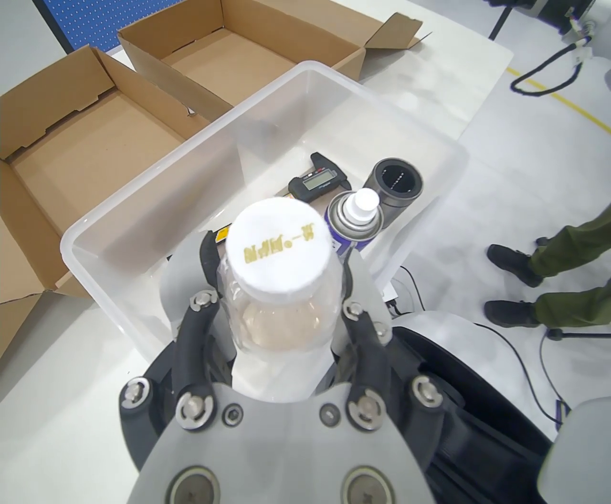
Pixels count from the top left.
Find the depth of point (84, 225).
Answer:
About 0.159 meters.
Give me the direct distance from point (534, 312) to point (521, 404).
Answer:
About 0.546 meters apart.
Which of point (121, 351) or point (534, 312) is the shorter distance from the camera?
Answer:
Point (121, 351) is closer.
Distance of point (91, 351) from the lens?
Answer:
About 0.219 meters.
